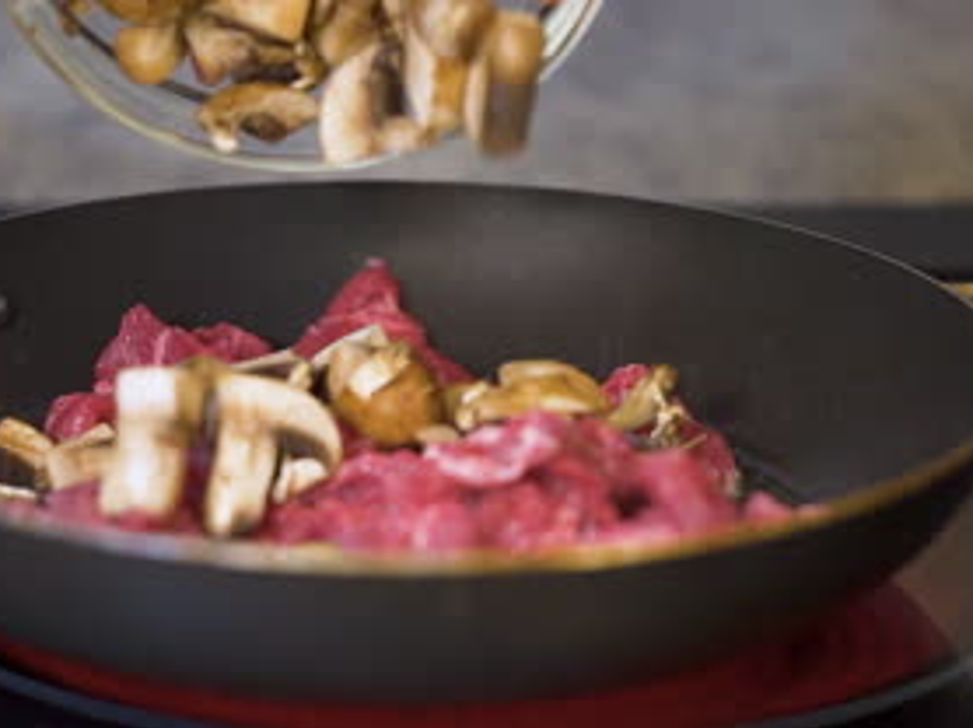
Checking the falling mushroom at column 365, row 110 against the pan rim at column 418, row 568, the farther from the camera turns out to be the falling mushroom.
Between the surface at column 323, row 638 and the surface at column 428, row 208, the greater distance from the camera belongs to the surface at column 428, row 208.
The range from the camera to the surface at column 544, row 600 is 62.9 centimetres.
